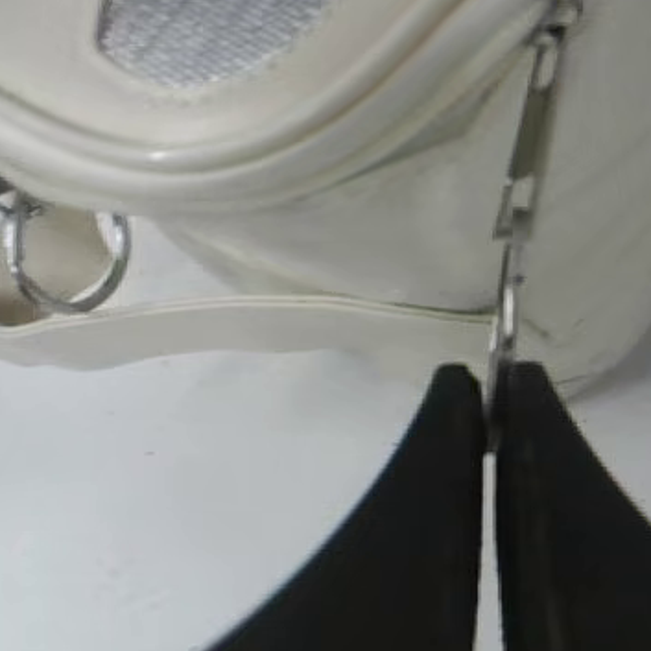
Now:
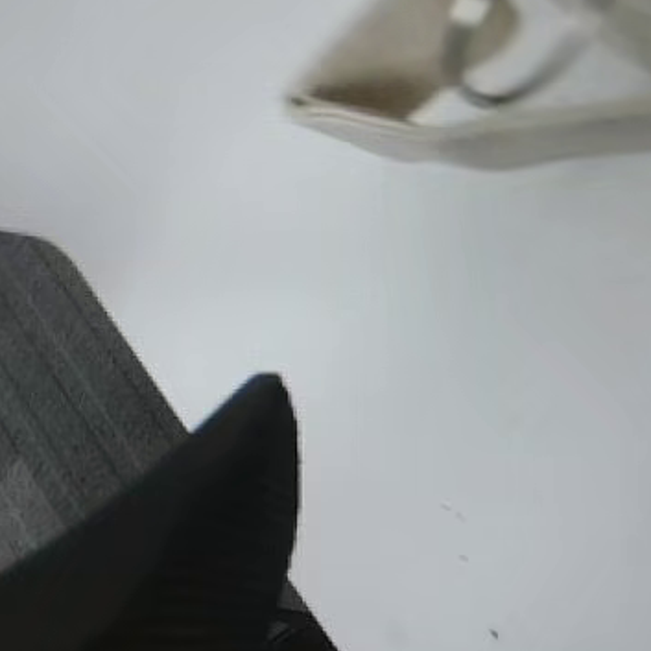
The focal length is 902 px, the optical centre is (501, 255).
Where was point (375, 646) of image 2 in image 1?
out of view
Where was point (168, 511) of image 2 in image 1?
on the gripper
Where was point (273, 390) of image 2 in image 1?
on the gripper
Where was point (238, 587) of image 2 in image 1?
on the gripper
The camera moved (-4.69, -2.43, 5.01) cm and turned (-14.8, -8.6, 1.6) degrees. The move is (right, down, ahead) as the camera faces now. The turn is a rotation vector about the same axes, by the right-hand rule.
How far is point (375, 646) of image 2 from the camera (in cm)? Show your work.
Same point in image 1: out of view, so can't triangulate
Depth by eye: about 20.8 cm
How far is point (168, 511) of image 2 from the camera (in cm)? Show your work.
Same point in image 1: it moves with the camera, so can't triangulate
Depth by eye: about 8.4 cm
